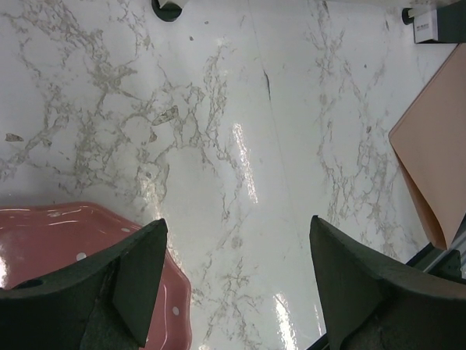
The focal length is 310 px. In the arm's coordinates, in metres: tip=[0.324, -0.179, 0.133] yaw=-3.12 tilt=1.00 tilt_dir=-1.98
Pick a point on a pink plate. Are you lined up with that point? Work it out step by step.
Pink plate: at (48, 241)
Going straight down, the gripper lands at: (157, 210)
Gap right in the image ~ -0.078 m
Gap up in the image ~ -0.015 m
Image right, in the arm's axes = (cos(yaw), sin(yaw)) = (cos(-3.12), sin(-3.12)) = (-1.000, -0.022)
Image up, in the arm's axes = (-sin(yaw), cos(yaw)) = (0.022, -1.000)
Move = gap right * image right + gap up * image up = -0.078 * (-1.000, -0.022) + (-0.015) * (0.022, -1.000) = (0.078, 0.017) m
Goal = tip + move = (0.324, -0.179) + (0.078, 0.017) = (0.402, -0.162) m
Length of the move = sqrt(0.078**2 + 0.017**2) = 0.080 m
Lined up (within 0.02 m)? 0.080 >= 0.02, so no
